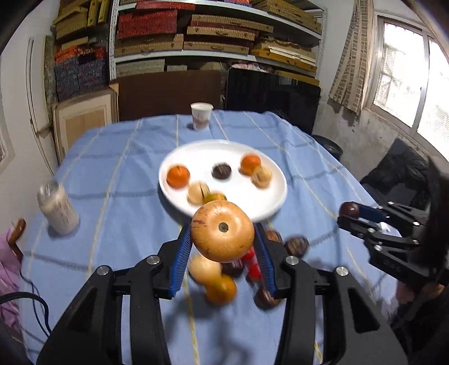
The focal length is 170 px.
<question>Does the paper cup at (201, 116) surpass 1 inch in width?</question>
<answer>Yes.</answer>
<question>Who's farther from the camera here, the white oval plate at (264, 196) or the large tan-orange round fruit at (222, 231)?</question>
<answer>The white oval plate.</answer>
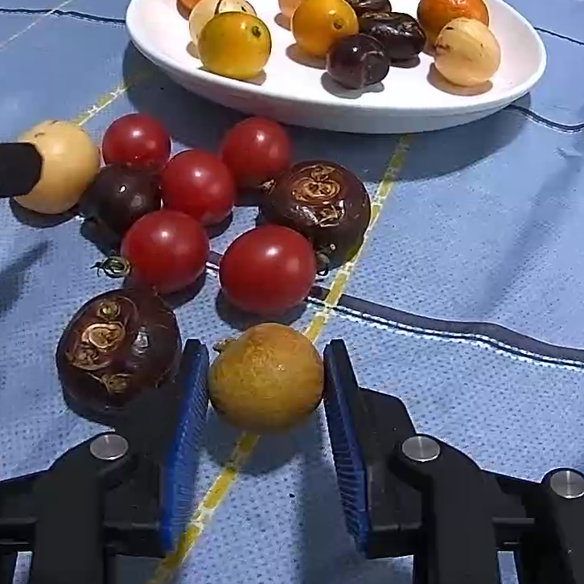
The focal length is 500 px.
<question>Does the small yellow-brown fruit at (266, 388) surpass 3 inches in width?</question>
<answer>No.</answer>
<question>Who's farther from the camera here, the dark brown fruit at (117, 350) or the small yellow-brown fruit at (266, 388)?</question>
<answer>The dark brown fruit.</answer>
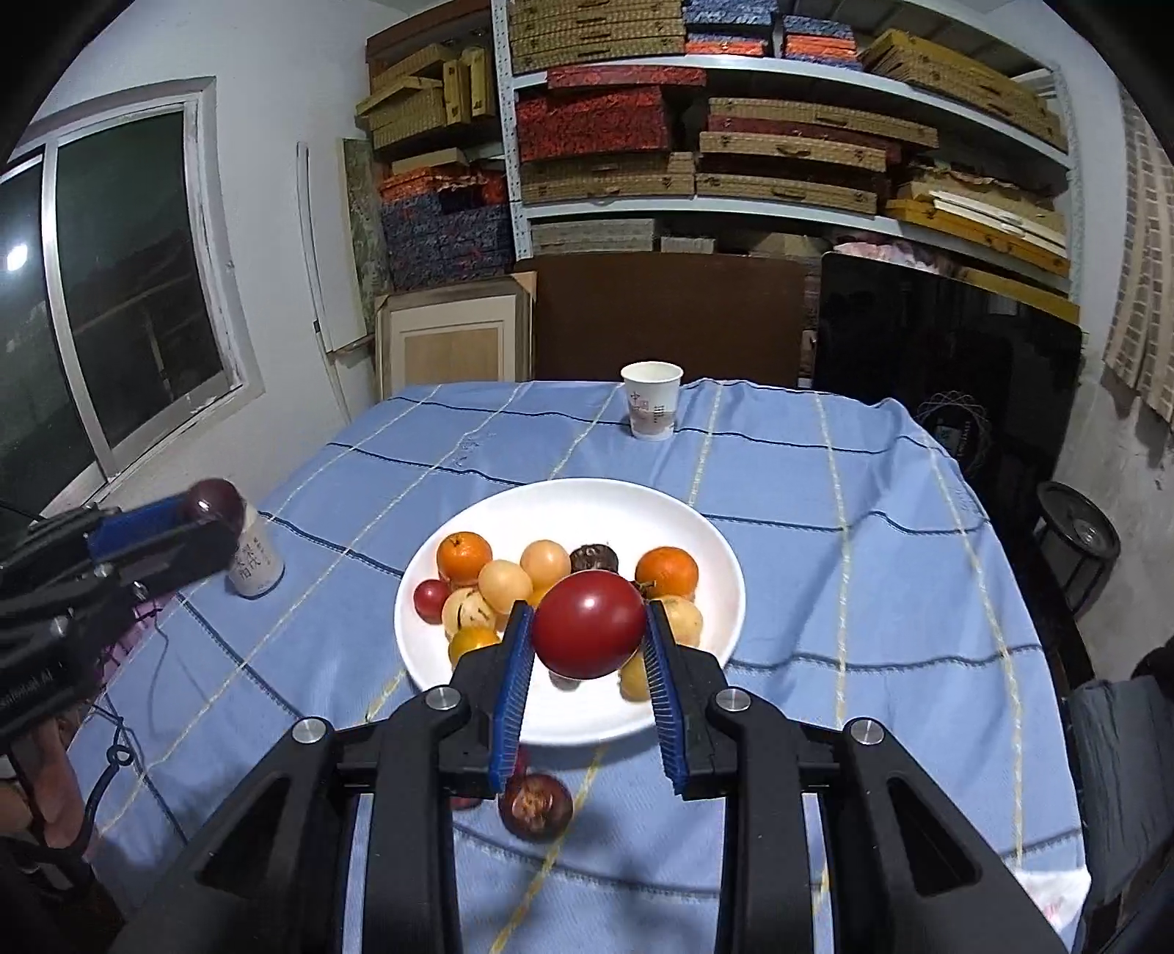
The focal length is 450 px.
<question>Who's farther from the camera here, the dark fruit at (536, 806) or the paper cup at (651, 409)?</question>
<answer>The paper cup.</answer>
